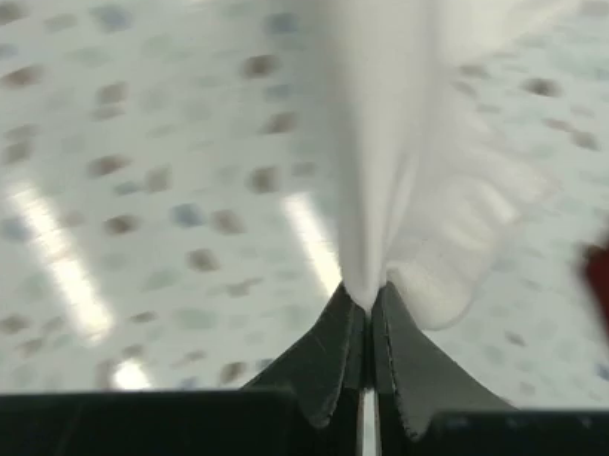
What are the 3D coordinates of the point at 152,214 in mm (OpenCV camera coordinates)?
(-100, -9, 404)

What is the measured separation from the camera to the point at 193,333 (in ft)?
1.36

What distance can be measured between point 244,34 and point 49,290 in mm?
211

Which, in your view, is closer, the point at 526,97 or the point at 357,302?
the point at 357,302

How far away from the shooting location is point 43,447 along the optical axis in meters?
0.03

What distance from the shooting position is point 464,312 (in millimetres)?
449

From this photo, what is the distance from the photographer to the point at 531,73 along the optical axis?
442 millimetres

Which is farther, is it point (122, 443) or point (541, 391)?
point (541, 391)

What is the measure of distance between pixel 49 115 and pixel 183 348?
0.17 meters

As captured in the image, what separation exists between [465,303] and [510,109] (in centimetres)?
15.7

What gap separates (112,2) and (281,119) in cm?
12.9

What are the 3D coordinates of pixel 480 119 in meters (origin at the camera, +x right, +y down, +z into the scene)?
(0.136, -0.084, 0.438)

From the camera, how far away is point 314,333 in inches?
4.24

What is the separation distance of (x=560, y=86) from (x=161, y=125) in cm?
30.7

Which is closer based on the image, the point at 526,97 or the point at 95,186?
the point at 95,186

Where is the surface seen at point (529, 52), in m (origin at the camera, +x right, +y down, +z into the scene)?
(0.177, -0.138, 0.440)

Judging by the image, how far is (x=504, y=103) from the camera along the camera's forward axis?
0.44 metres

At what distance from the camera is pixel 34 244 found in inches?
15.47

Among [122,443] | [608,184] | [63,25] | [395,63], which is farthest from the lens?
[608,184]

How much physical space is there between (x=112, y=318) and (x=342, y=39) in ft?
0.81

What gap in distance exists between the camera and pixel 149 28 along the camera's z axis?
1.289 ft

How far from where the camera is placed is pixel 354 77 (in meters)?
0.42

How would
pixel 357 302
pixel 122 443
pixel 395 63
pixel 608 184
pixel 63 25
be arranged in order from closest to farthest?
pixel 122 443
pixel 357 302
pixel 63 25
pixel 395 63
pixel 608 184
